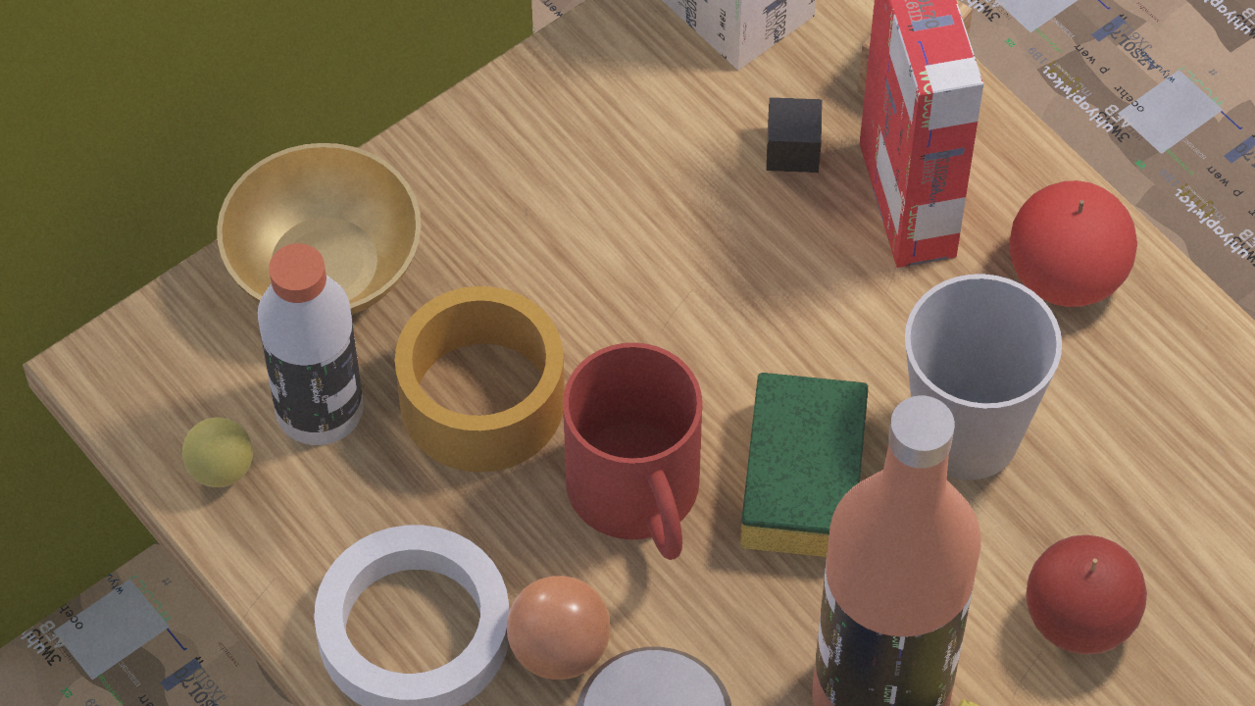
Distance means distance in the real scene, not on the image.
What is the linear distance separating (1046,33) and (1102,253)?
4.066ft

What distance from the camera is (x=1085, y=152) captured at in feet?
9.974

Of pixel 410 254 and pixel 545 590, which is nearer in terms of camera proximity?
pixel 545 590

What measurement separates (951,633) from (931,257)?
0.334 m

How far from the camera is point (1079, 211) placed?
190.2cm

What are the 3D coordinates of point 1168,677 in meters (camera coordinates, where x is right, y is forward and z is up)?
(0.298, 1.828, -0.179)

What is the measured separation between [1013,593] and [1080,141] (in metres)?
1.253

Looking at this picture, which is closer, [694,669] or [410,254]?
[694,669]

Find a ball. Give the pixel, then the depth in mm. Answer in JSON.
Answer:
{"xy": [217, 452], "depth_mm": 1858}

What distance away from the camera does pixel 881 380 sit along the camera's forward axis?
192.5cm

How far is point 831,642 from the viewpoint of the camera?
1724 millimetres

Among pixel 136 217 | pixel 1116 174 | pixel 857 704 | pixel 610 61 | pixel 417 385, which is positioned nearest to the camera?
pixel 857 704

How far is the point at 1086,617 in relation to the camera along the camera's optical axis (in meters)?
1.790

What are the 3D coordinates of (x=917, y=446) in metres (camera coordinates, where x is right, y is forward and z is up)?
(0.136, 1.558, -0.044)

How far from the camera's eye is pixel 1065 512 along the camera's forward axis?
6.171 ft

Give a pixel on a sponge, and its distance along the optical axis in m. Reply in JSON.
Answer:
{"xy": [801, 460], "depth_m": 1.859}

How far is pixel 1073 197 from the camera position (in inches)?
75.22

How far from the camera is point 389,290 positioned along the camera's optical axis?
1.917 m

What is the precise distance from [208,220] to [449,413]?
0.715 m
